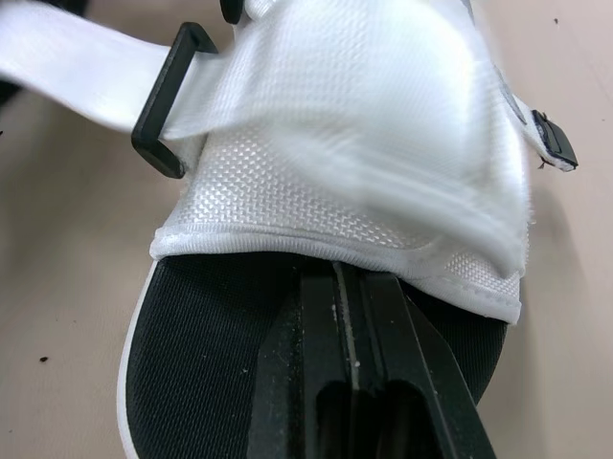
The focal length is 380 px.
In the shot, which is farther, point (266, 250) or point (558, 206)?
point (558, 206)

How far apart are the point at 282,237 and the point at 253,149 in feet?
0.06

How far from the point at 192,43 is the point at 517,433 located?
147mm

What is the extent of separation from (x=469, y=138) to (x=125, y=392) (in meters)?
0.09

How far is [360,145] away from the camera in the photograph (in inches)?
2.88

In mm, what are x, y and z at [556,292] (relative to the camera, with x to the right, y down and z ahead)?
(98, 24, 146)

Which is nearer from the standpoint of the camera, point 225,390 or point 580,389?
point 225,390

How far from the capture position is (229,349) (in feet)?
0.29

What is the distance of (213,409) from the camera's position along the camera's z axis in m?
0.09

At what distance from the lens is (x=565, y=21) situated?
25.9 centimetres

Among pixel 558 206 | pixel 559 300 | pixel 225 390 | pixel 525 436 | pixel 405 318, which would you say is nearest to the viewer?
pixel 405 318

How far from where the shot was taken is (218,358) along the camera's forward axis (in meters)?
0.09

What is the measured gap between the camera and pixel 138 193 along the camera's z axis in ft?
0.40

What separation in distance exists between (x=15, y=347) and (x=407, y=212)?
0.338 feet

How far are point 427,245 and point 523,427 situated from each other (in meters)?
0.08

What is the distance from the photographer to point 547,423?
12.0 cm

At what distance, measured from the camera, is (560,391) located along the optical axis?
0.415ft

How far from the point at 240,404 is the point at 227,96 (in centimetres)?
7.0

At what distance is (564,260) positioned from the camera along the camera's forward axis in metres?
0.15

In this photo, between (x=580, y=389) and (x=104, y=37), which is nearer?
(x=104, y=37)

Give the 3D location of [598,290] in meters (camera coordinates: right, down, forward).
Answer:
(0.119, 0.024, 0.151)

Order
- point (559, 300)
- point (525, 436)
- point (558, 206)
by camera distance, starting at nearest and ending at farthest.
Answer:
1. point (525, 436)
2. point (559, 300)
3. point (558, 206)

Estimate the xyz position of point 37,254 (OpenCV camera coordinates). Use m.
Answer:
(-0.079, 0.007, 0.108)
